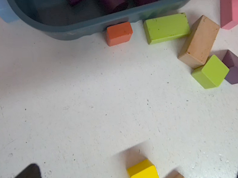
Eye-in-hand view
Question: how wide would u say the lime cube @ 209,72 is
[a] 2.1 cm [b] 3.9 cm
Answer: [b]

